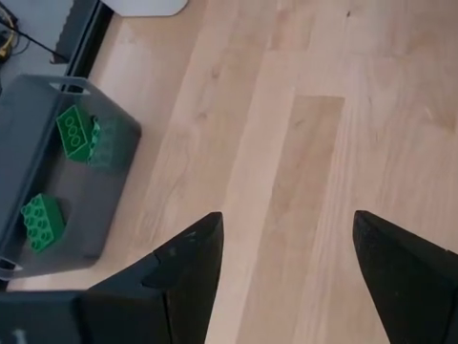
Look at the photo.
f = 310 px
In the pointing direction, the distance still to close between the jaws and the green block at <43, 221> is 200 millimeters.
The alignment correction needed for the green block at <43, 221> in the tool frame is 247 millimeters left and 106 millimeters down.
